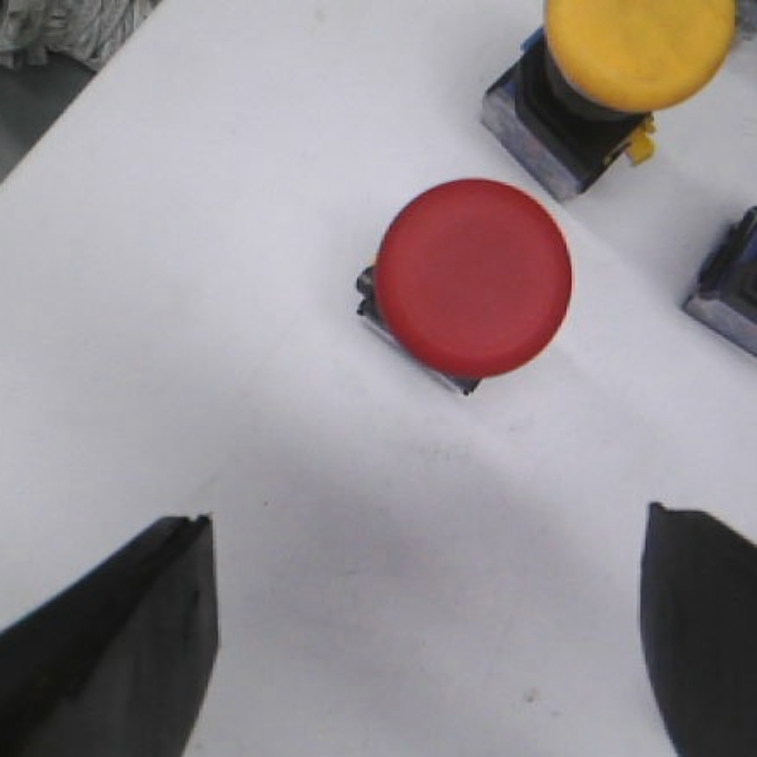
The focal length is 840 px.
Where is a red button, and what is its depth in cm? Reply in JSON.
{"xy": [471, 270], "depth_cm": 15.9}
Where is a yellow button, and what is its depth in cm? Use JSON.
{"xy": [635, 55], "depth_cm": 16.4}
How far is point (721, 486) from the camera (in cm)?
23.9
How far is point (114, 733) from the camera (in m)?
0.083
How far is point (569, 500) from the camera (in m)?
0.235
